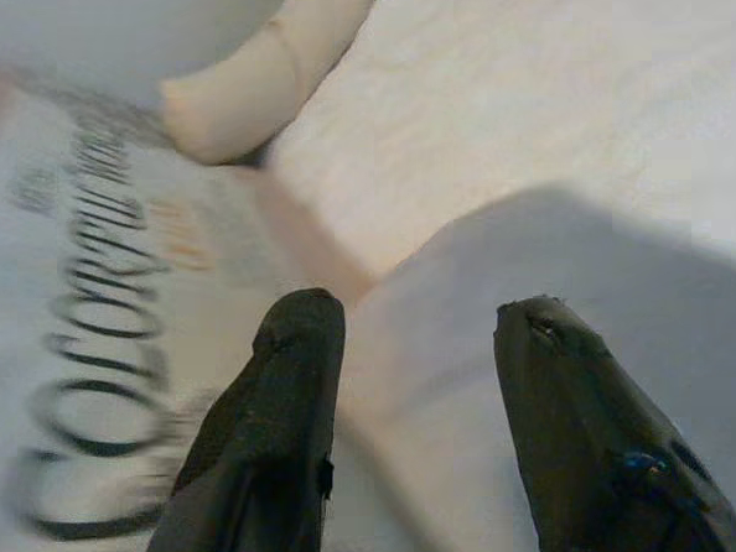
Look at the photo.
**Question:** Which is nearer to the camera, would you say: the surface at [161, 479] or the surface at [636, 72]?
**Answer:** The surface at [161, 479].

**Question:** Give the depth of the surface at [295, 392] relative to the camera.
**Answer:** 2.7 inches.

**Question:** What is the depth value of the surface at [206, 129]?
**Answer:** 34.8 inches.

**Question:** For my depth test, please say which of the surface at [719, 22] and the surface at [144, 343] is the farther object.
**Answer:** The surface at [719, 22].

